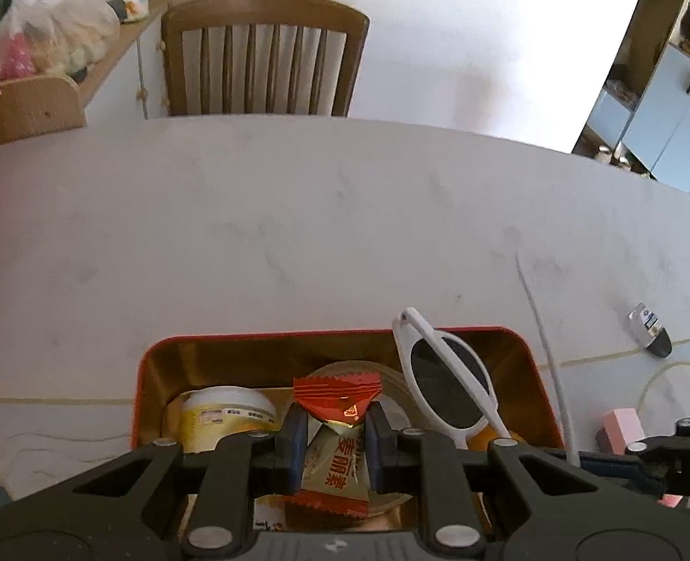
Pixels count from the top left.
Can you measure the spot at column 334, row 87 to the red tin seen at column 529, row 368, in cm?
90.8

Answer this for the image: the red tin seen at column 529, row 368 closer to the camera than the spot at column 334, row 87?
yes

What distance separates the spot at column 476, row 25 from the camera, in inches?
36.7

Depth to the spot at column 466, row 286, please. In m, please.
0.301

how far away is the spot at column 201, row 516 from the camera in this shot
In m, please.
0.061

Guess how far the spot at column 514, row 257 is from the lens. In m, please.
0.332

